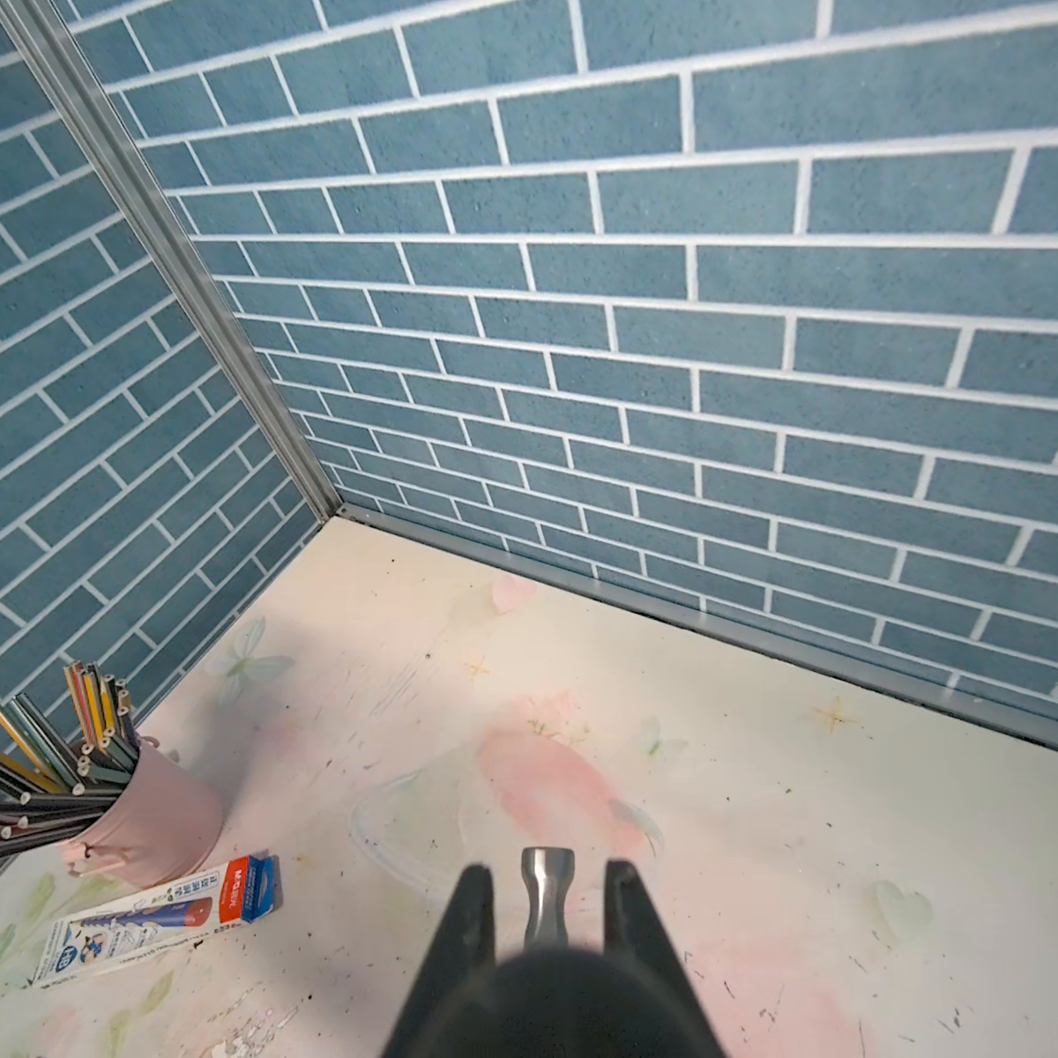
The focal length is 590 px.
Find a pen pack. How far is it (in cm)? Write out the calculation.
Pixel: (157, 921)
Edge pixels: (40, 960), (281, 878)
Size in the image = sqrt((281 - 40)**2 + (960 - 878)**2) = 255 px
Physical size ~ 21.0 cm
Distance = focal length * physical size / size in the image = 590 * 21.0 / 255 = 48.6 cm
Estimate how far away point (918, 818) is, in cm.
43.9
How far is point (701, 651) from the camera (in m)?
0.565
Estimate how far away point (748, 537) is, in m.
0.512
